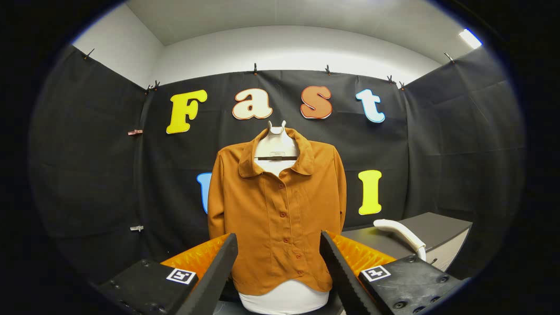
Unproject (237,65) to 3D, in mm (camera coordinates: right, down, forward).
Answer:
(-304, -762, 1042)

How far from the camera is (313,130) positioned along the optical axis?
98.9cm

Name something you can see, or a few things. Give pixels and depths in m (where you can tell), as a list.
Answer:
- rust-orange buttoned shirt (277, 212): 0.486 m
- white curved-handled garment steamer (403, 234): 0.390 m
- grey counter (438, 229)

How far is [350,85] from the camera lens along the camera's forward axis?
3.442 feet

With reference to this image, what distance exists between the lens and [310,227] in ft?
1.55

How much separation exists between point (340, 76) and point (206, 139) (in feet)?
3.34

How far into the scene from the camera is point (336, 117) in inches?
39.62

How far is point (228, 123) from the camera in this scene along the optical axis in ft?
3.06

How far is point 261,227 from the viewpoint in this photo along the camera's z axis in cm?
47.5

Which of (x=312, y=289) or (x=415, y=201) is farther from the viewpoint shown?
(x=415, y=201)

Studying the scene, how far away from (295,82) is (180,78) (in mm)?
853

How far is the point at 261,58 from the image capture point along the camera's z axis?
3.505 ft

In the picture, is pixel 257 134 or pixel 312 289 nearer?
pixel 312 289

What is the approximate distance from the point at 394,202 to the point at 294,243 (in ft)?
2.96

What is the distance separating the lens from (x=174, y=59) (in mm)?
1052

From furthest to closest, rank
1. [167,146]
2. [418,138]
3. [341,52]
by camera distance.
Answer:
[341,52] → [418,138] → [167,146]

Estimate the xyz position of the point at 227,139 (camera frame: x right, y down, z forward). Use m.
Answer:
(-0.289, -0.113, 0.919)

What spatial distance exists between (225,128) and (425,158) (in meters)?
1.36
